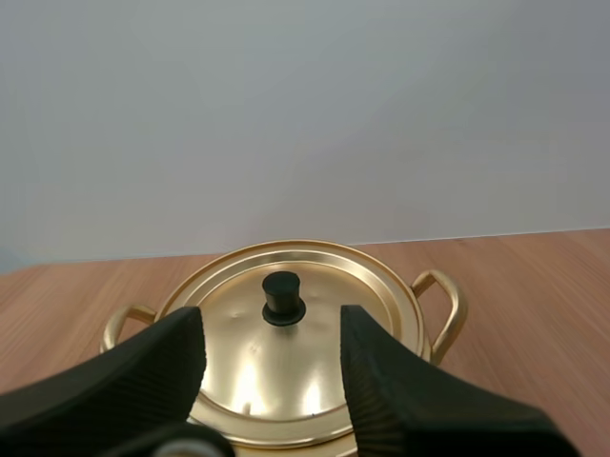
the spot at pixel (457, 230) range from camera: 17.4 in
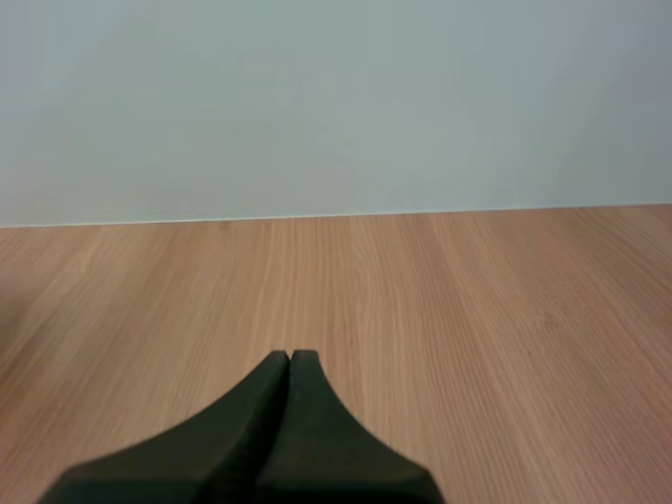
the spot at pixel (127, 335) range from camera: 11.8 in
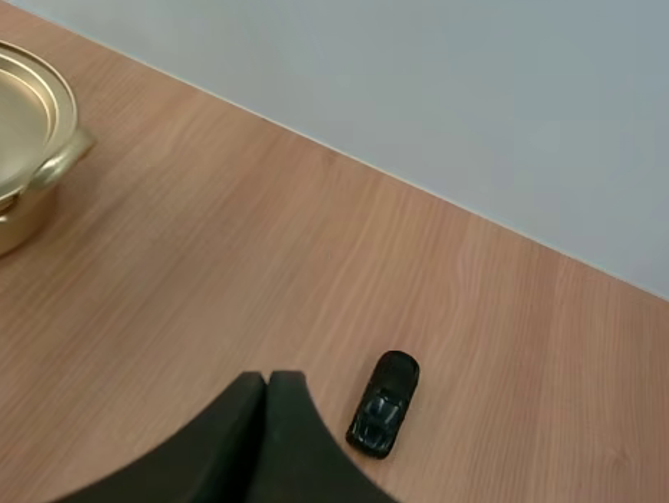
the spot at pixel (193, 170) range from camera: 17.0 in
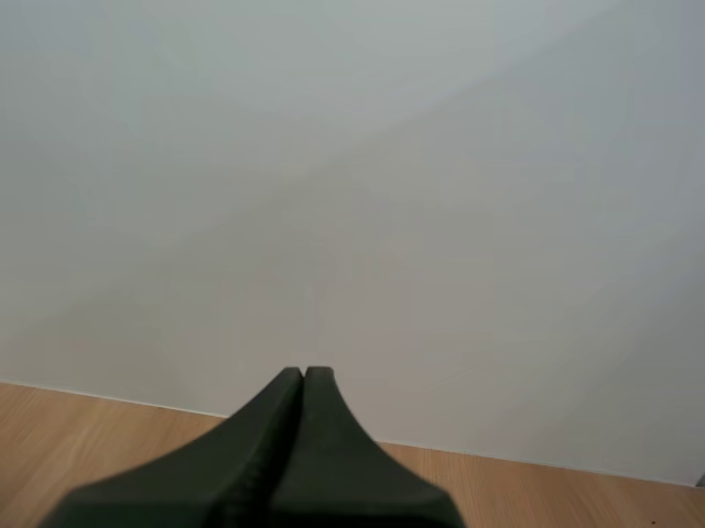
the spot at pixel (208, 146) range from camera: 13.2 in
